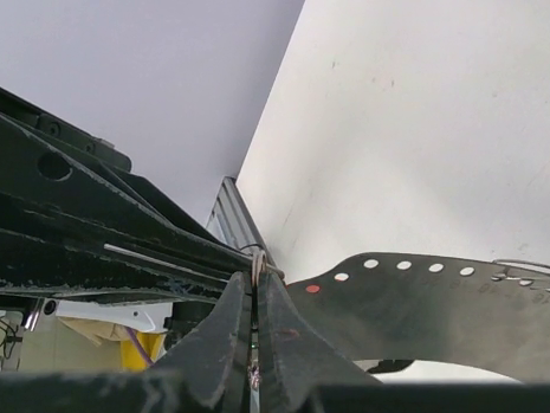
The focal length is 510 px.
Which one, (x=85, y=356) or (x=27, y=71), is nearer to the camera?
(x=27, y=71)

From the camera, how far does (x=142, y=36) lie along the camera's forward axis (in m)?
0.732

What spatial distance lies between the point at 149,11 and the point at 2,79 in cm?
22.7

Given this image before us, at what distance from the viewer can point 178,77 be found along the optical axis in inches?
30.78

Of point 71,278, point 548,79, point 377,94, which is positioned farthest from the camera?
point 377,94

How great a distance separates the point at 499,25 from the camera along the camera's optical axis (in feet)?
1.320

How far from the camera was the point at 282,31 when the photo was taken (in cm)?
79.6

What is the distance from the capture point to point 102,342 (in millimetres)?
3181

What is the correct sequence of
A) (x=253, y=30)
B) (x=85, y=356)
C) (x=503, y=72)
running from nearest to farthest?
1. (x=503, y=72)
2. (x=253, y=30)
3. (x=85, y=356)

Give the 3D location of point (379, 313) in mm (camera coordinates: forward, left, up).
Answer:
(179, -36, -37)

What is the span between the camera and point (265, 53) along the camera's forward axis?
806 mm

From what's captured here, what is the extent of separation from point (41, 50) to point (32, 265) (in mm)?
659

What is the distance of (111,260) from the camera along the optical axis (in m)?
0.147

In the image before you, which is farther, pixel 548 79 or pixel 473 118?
pixel 473 118

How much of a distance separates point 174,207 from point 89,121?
649 mm

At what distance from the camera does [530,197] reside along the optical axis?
1.143 feet

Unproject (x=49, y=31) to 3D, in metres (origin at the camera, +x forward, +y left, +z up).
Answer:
(0.690, 0.309, 0.238)

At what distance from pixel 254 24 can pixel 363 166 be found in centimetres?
35.8

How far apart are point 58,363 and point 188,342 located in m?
3.287

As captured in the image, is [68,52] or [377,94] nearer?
[377,94]

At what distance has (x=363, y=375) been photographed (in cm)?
7.2

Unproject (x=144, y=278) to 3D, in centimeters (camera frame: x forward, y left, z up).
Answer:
(15.1, 3.9, -2.2)
